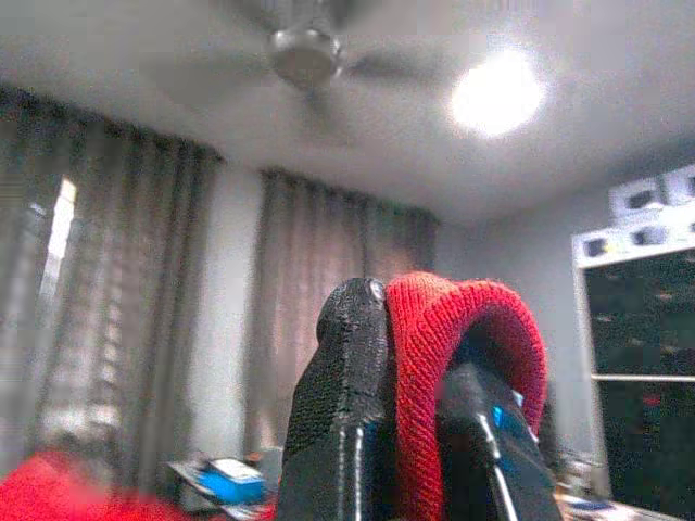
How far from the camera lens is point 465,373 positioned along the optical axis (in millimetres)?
68

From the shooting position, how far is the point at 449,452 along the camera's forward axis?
0.060m

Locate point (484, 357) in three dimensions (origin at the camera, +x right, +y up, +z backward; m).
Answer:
(0.021, -0.016, -0.071)

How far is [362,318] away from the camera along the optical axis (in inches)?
2.67

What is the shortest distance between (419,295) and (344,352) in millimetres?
14

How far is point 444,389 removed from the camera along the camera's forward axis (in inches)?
2.61

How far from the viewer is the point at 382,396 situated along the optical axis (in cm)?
6.0

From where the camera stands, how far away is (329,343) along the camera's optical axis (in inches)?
2.57

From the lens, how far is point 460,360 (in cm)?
7.0

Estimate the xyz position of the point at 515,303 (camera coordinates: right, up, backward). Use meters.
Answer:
(0.025, -0.007, -0.067)

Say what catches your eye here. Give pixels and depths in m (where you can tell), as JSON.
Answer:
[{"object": "ceiling fan", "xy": [310, 54]}, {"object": "garment", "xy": [456, 327], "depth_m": 0.062}]

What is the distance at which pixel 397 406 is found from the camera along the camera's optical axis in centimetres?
5.9
